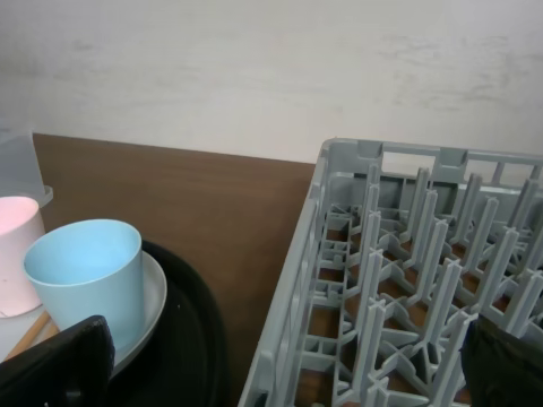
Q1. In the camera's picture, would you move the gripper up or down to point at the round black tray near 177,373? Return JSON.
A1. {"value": "down"}

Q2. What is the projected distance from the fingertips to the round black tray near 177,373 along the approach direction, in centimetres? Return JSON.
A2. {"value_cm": 12.1}

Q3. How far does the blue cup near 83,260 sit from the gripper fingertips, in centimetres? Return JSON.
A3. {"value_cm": 25.1}

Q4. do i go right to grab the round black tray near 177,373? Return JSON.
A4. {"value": false}

